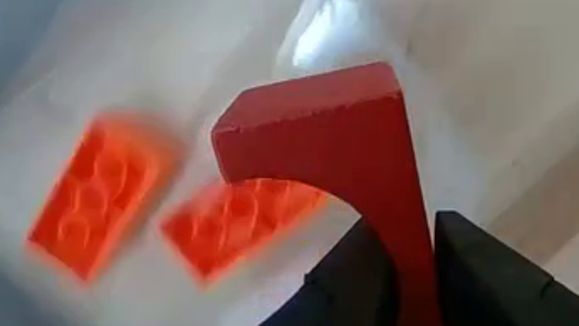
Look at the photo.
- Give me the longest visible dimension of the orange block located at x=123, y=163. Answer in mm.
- 65 mm.
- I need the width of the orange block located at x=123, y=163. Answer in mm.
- 34 mm.
